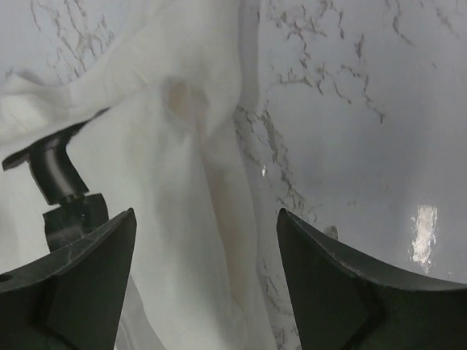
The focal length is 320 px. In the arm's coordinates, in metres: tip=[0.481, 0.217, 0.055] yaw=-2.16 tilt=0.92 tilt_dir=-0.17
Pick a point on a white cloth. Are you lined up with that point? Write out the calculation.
White cloth: at (160, 155)
Where the gripper would land if lowered straight down: (216, 215)
Offset right in the image ≈ -0.023 m
Offset up in the image ≈ 0.031 m
Image right, in the arm's axes = (cos(yaw), sin(yaw)) = (cos(-2.16), sin(-2.16)) = (-0.556, -0.831)
Image up, in the arm's axes = (-sin(yaw), cos(yaw)) = (0.831, -0.556)
Move = offset right × image right + offset up × image up = -0.023 × (-0.556, -0.831) + 0.031 × (0.831, -0.556) = (0.039, 0.002) m
Goal = tip + move = (0.481, 0.217) + (0.039, 0.002) = (0.520, 0.219) m
Length of the move = √(0.039² + 0.002²) = 0.039 m
Lined up (within 0.02 m)? 0.039 ≥ 0.02, so no
